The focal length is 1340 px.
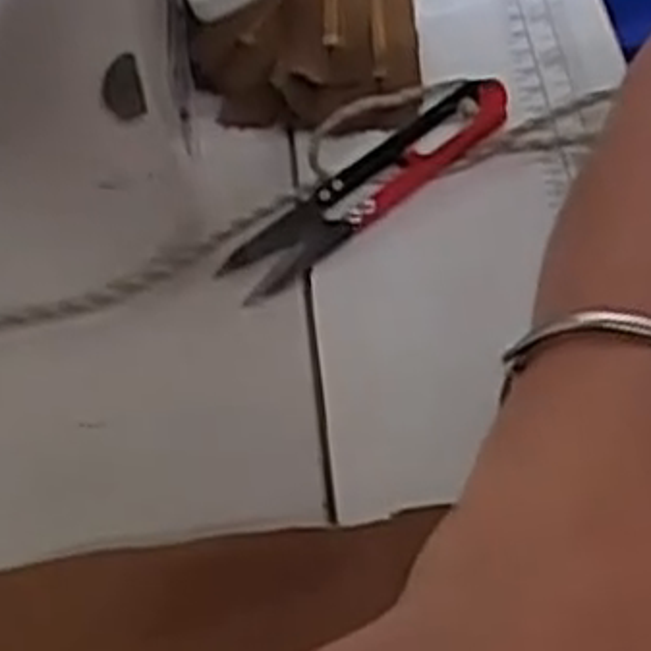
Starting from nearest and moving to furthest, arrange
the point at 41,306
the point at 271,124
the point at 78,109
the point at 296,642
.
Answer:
1. the point at 296,642
2. the point at 78,109
3. the point at 41,306
4. the point at 271,124

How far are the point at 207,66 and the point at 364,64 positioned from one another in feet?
0.167

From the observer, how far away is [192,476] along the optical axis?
34.8cm

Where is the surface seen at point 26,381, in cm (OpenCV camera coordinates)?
(-8.2, 1.5, 37.2)

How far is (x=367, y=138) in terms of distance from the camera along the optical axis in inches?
16.72

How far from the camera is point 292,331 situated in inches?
14.76

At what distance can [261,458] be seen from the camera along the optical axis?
349 millimetres

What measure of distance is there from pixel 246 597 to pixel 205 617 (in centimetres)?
1.1

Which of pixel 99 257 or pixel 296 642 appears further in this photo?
pixel 99 257

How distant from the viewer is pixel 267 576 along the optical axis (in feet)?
1.047

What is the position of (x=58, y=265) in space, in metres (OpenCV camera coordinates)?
(-0.073, -0.016, 0.371)

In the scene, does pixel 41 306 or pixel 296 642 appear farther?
pixel 41 306

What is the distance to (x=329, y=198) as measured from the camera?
15.76 inches

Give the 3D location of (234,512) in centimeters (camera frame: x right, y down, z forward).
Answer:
(-2.3, 4.7, 33.8)

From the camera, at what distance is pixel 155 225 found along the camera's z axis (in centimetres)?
37.7

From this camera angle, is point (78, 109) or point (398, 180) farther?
point (398, 180)

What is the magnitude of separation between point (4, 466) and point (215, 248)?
0.289 ft

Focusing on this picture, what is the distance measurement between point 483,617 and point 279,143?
220 mm

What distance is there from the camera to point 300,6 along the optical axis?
42.9 centimetres

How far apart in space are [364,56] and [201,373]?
0.127 meters

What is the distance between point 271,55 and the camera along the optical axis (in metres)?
0.438

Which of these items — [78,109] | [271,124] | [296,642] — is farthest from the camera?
[271,124]
